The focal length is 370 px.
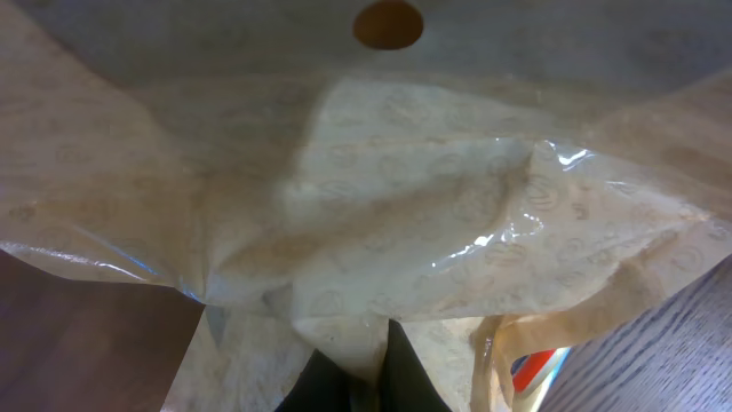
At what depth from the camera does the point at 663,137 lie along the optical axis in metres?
0.228

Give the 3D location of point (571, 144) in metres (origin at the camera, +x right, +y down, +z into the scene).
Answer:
(0.124, -0.036, 0.219)

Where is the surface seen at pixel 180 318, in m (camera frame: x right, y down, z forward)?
(-0.132, 0.083, 0.267)

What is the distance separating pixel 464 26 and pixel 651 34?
0.119m

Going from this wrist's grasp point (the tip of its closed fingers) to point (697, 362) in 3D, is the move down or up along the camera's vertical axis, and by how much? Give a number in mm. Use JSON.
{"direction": "down", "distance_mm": 59}

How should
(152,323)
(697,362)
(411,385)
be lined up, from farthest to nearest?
1. (152,323)
2. (697,362)
3. (411,385)

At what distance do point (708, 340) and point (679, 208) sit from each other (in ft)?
0.268

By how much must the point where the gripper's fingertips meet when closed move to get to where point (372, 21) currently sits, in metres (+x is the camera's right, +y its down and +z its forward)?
(0.006, -0.148, 0.132)

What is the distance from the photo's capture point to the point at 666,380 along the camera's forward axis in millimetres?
220

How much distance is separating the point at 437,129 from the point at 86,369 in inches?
12.03

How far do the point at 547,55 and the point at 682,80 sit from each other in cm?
9.0

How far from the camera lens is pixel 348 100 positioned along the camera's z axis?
0.737 ft

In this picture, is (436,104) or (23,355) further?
(23,355)

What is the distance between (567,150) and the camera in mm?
218

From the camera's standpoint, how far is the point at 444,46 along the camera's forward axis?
232 mm

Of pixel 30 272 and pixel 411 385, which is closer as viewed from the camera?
pixel 411 385

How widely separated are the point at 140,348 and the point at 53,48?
216 millimetres

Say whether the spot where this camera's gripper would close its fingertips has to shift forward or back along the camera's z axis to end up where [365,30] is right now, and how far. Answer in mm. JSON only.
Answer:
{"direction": "forward", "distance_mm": 132}

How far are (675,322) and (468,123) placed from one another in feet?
0.575

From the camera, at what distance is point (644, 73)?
0.775 feet

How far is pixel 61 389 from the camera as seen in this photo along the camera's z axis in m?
0.275

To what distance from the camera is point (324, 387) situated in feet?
0.203

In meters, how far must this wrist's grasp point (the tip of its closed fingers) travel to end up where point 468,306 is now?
0.100

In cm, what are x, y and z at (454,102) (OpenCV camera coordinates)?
(5.6, -6.2, 22.5)

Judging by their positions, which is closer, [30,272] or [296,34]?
[296,34]

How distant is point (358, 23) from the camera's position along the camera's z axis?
22.6 centimetres

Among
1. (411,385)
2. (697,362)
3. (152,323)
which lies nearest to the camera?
(411,385)
